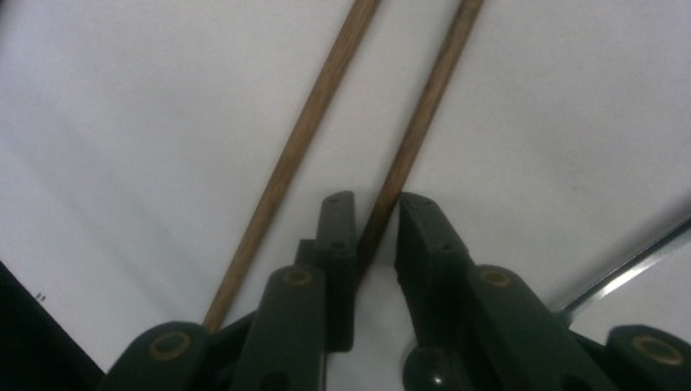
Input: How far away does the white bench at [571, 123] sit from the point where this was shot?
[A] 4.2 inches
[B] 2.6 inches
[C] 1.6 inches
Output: [A]
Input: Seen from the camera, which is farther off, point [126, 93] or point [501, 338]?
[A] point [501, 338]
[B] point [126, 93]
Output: [B]
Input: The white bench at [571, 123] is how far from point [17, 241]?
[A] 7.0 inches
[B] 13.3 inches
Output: [A]
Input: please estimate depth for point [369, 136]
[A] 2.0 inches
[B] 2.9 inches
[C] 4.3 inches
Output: [C]
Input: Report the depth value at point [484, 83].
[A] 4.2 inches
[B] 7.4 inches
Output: [A]
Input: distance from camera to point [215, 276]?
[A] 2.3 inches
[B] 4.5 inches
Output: [B]
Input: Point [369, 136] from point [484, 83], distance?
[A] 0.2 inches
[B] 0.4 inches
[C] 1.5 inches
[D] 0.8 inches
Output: [C]
